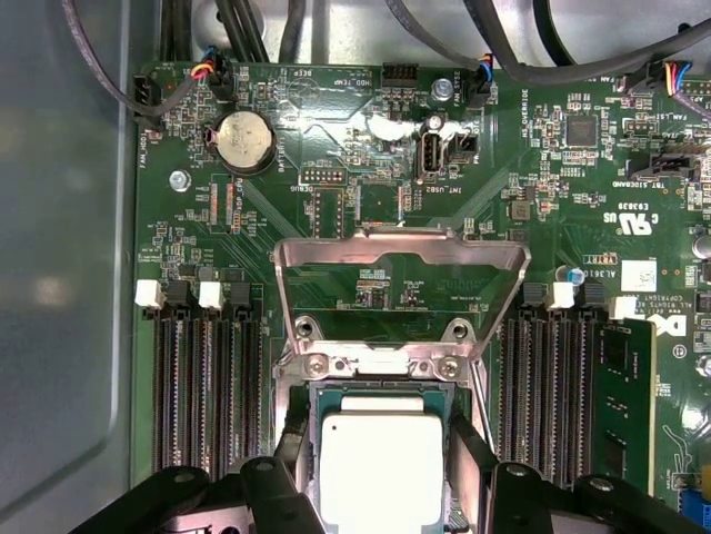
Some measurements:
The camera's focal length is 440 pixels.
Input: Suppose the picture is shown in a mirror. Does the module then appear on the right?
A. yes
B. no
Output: B. no
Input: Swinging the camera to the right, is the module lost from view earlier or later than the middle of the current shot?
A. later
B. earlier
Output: A. later
